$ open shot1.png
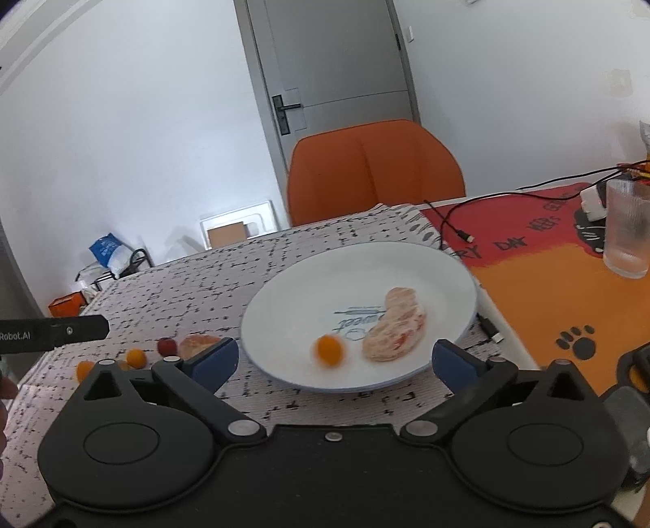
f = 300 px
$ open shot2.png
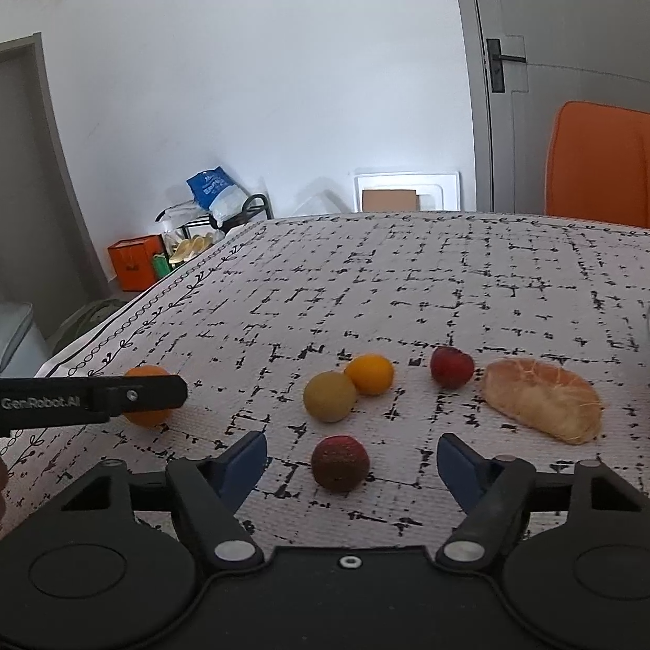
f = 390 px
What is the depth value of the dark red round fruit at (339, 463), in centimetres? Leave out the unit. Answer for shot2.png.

16

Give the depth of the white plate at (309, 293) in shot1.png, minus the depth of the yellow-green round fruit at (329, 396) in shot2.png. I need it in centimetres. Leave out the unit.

12

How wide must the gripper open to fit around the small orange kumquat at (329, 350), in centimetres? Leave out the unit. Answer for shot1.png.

3

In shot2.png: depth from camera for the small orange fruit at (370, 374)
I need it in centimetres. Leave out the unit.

21

